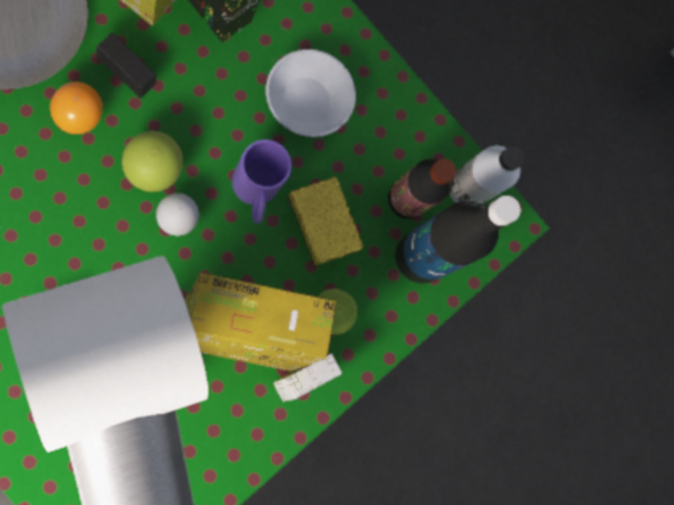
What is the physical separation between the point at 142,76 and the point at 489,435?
4.226 feet

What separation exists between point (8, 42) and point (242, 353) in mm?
545

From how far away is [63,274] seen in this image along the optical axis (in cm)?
128.8

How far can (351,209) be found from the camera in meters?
1.401

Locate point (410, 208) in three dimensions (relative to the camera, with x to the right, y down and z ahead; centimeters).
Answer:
(10.0, -6.1, 136.4)

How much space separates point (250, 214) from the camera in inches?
53.72

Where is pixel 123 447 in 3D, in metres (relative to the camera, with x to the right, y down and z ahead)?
(-0.115, 0.105, 0.516)

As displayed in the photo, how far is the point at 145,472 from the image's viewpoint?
0.528m

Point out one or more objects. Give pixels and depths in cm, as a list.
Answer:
- bottle [488,174]: 132.5 cm
- plate [4,12]: 133.0 cm
- ball [177,214]: 128.3 cm

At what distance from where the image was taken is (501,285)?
2.326 metres

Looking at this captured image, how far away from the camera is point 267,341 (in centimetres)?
112.3

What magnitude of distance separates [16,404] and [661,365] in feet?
5.356

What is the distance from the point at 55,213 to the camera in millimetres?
1301

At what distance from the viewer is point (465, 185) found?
1383 mm
